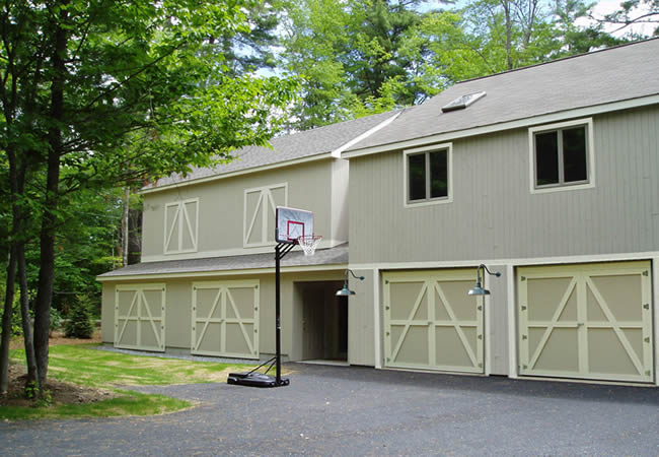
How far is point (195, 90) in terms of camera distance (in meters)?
9.02

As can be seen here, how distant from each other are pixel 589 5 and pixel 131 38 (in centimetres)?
2325

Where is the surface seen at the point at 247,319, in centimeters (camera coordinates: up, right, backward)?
(-235, -211, -1609)

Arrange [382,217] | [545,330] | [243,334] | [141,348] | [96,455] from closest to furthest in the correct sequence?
1. [96,455]
2. [545,330]
3. [382,217]
4. [243,334]
5. [141,348]

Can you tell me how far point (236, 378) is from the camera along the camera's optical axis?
1133 cm

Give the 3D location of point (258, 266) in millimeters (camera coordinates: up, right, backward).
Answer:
(-941, -1769, -15398)

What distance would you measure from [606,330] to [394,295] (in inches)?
168

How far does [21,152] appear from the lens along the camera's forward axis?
8.14 meters

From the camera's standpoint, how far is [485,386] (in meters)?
10.5

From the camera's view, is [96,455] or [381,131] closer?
[96,455]

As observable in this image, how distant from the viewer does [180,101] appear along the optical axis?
925 centimetres

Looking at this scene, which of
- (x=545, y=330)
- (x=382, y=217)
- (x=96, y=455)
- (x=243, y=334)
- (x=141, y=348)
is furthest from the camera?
(x=141, y=348)

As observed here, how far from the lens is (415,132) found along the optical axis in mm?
13211

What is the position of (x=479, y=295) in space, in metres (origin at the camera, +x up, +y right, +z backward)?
(-1.23, 2.77, -11.51)

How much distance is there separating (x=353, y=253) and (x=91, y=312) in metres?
16.0

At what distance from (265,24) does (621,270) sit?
24.7m

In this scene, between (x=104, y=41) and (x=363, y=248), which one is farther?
(x=363, y=248)

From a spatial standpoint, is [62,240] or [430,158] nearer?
[62,240]

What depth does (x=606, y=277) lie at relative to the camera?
1046 cm

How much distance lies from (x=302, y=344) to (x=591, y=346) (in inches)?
278

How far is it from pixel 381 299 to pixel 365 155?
3152mm

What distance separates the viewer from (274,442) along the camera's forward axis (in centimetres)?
656

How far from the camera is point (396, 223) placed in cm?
1308
